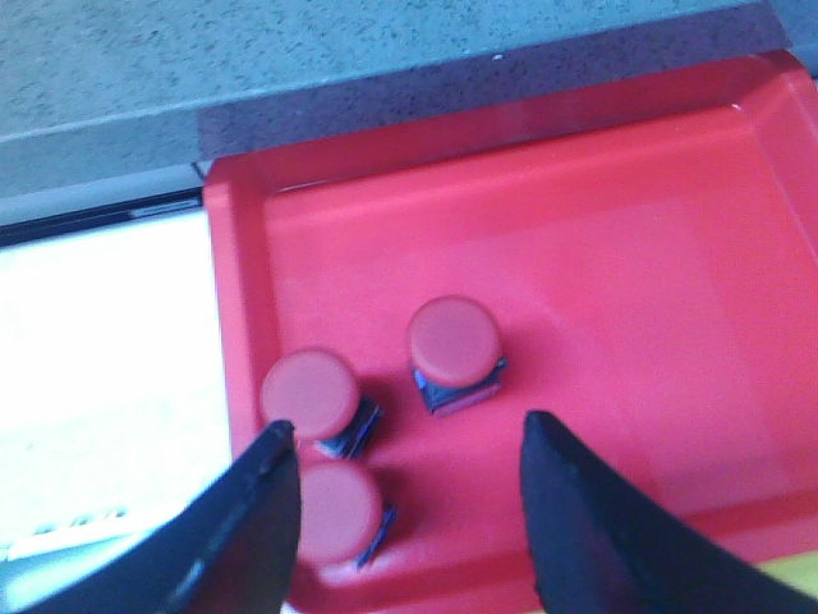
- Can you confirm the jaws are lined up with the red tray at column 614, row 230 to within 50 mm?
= no
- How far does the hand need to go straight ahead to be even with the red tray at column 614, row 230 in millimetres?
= 236
